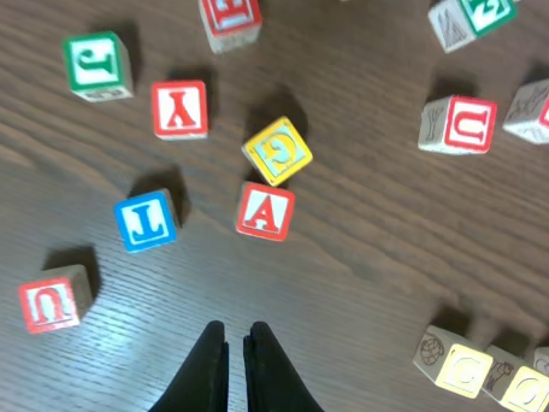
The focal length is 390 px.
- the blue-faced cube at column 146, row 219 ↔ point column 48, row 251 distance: 7.9 cm
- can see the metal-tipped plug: no
